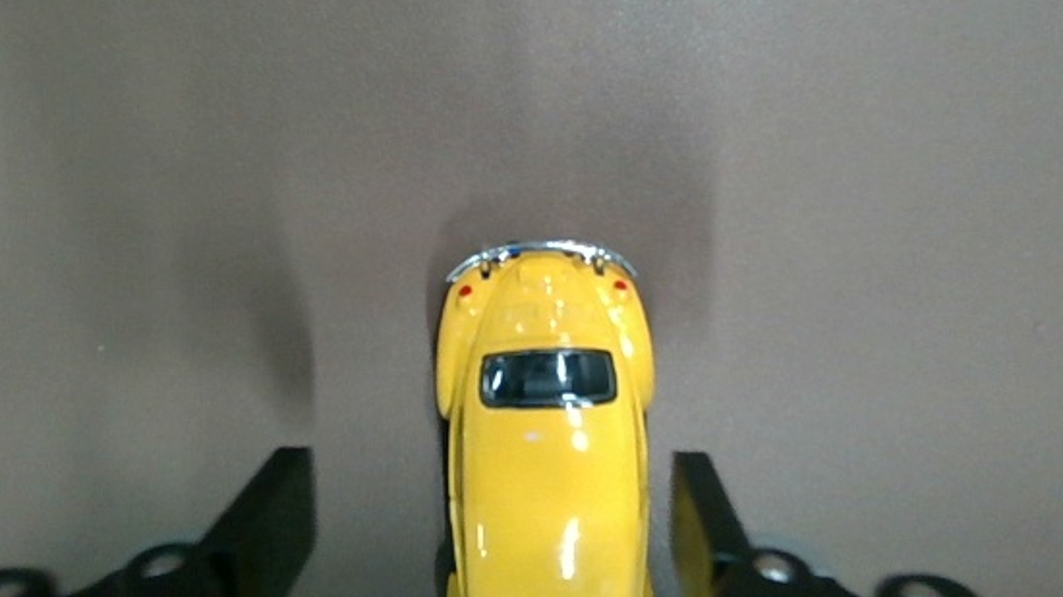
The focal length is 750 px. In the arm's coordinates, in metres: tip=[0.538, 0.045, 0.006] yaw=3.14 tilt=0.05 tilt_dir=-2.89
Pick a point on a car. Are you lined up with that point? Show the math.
Car: pixel (547, 476)
Spot straight below the gripper: (498, 480)
Gap right in the picture ~ 0.010 m
Gap up in the picture ~ 0.011 m
Picture right, in the arm's axes = (cos(yaw), sin(yaw)) = (cos(3.14), sin(3.14)) = (-1.000, 0.002)
Picture up, in the arm's axes = (-sin(yaw), cos(yaw)) = (-0.002, -1.000)
Move = gap right * picture right + gap up * picture up = 0.010 * (-1.000, 0.002) + 0.011 * (-0.002, -1.000) = (-0.010, -0.011) m
Goal = tip + move = (0.538, 0.045) + (-0.010, -0.011) = (0.528, 0.034) m
Distance to move = sqrt((-0.010)**2 + (-0.011)**2) = 0.015 m
Lined up (within 0.02 m)? 0.015 < 0.02, so yes
